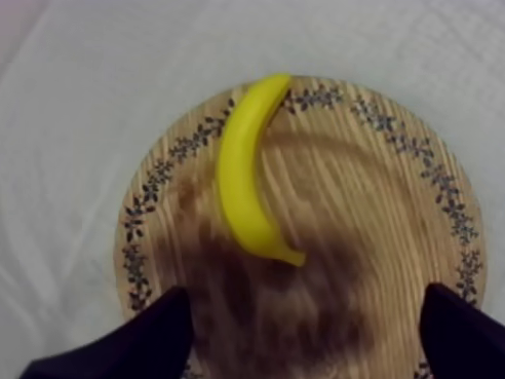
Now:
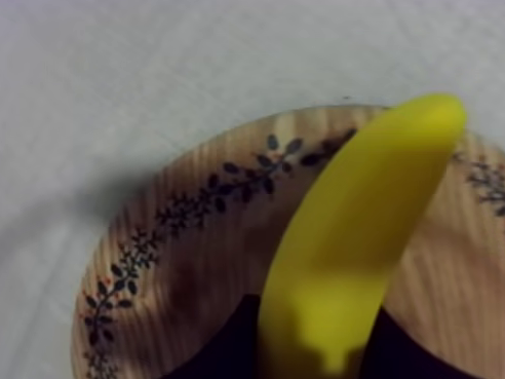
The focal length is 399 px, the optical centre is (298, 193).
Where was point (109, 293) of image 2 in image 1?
[140, 203]
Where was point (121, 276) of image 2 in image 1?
[148, 191]
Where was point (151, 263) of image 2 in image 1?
[166, 180]
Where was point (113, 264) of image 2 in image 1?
[143, 184]
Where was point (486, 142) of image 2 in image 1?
[359, 86]
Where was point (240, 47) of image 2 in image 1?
[212, 54]
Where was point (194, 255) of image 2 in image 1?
[191, 172]
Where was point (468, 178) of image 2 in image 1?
[351, 110]
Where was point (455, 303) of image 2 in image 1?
[357, 191]
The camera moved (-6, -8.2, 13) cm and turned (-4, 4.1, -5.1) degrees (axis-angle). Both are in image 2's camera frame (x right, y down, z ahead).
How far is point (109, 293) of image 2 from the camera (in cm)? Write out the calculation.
Same point in image 1: (140, 203)
Lens distortion: too large to triangulate
Depth ≈ 19.9 cm
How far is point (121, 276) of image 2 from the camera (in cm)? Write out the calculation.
Same point in image 1: (148, 191)
Lens distortion: too large to triangulate
Depth ≈ 19.9 cm
